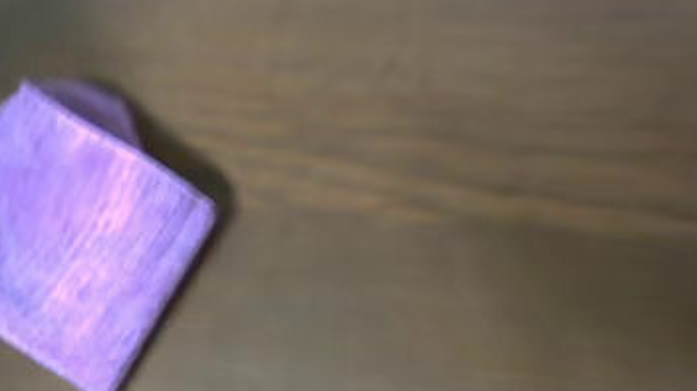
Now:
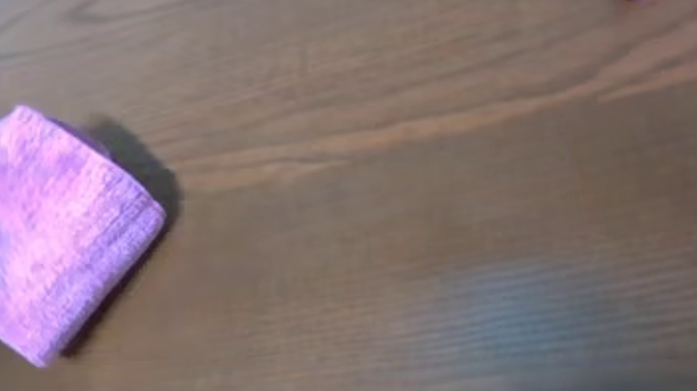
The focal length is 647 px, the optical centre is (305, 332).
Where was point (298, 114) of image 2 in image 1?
[413, 140]
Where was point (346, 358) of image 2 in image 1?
out of view
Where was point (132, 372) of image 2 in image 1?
out of view
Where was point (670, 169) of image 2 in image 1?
out of view
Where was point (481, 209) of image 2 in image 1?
[590, 334]
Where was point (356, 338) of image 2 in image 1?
out of view
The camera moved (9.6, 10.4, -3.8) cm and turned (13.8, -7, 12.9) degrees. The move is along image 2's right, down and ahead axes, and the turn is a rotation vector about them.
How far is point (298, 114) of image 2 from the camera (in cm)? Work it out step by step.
In image 1: (413, 140)
Lens distortion: small
With the camera's turn undone = (413, 140) rotated by (-13.8, 7, -12.9) degrees = (461, 270)
Shift in x = 461 - 298 = 163 px
Pixels from centre = 461 - 305 = 156 px
Depth = (focal length * move right - pixels from centre * move ahead) / shift = (647 * 9.6 - 156 * (-3.8)) / 163 = (6211.2 - (-592.8)) / 163 = 6804 / 163 = 41.7 cm
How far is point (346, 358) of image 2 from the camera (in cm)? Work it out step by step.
In image 1: out of view, so can't triangulate
Estimated depth ~ 32.9 cm
